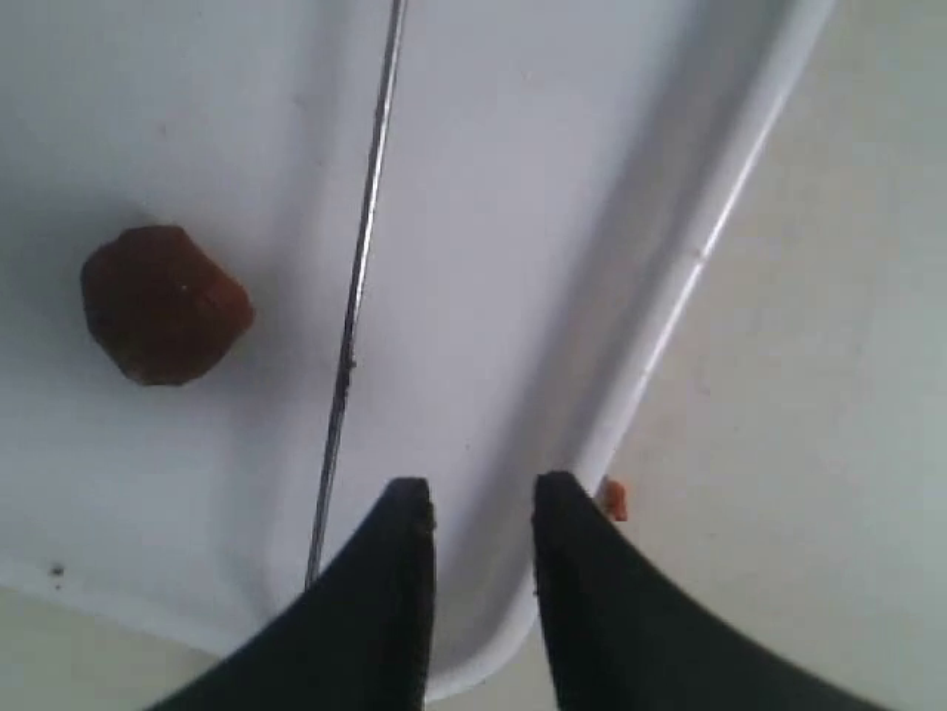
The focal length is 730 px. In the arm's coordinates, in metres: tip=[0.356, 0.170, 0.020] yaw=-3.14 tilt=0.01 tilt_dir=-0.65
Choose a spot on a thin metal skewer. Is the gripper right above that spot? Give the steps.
Thin metal skewer: at (389, 59)
Where the gripper would land: (477, 431)
Error right in the image: about -0.019 m
Error up in the image: about 0.072 m
Image right, in the arm's axes = (cos(yaw), sin(yaw)) = (cos(-3.14), sin(-3.14)) = (-1.000, -0.002)
Image up, in the arm's axes = (-sin(yaw), cos(yaw)) = (0.002, -1.000)
Move = error right * image right + error up * image up = -0.019 * (-1.000, -0.002) + 0.072 * (0.002, -1.000) = (0.019, -0.072) m
New position = tip + move = (0.356, 0.170) + (0.019, -0.072) = (0.375, 0.098) m
Length of the move = sqrt(0.019^2 + (-0.072)^2) = 0.074 m
Lined up (within 0.02 m)? 0.074 >= 0.02, so no
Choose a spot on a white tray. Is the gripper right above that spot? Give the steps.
White tray: at (577, 141)
Where the gripper would land: (477, 431)
Error right in the image: about 0.017 m
Error up in the image: about 0.059 m
Image right, in the arm's axes = (cos(yaw), sin(yaw)) = (cos(-3.14), sin(-3.14)) = (-1.000, -0.002)
Image up, in the arm's axes = (-sin(yaw), cos(yaw)) = (0.002, -1.000)
Move = error right * image right + error up * image up = 0.017 * (-1.000, -0.002) + 0.059 * (0.002, -1.000) = (-0.017, -0.059) m
New position = tip + move = (0.356, 0.170) + (-0.017, -0.059) = (0.339, 0.111) m
Length of the move = sqrt((-0.017)^2 + (-0.059)^2) = 0.061 m
Lined up (within 0.02 m)? 0.061 >= 0.02, so no
